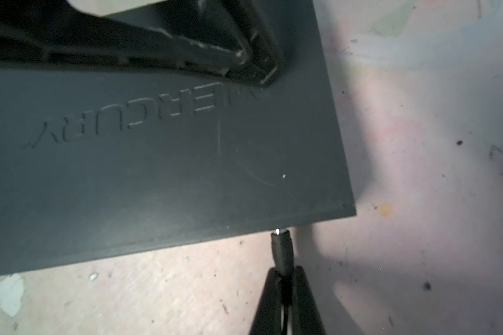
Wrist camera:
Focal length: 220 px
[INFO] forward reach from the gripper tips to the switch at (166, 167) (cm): 2.1
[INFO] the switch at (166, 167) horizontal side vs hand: left
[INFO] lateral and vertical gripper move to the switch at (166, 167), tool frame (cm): 4.8 left, 3.9 up
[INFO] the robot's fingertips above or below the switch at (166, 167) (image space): below
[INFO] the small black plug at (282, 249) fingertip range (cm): 1.4
